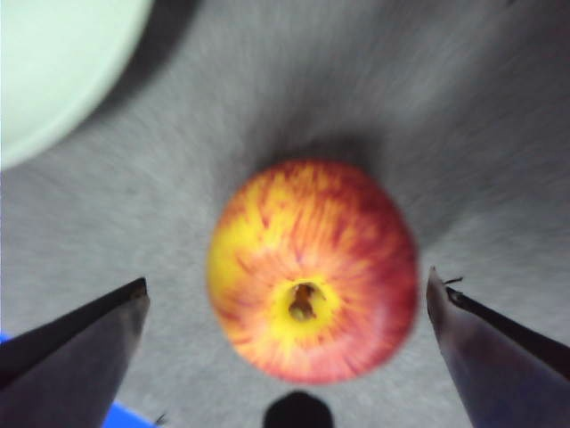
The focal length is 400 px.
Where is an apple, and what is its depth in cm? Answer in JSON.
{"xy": [312, 274], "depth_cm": 11.2}
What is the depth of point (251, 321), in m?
0.121
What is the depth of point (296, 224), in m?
0.110
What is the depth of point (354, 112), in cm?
16.3
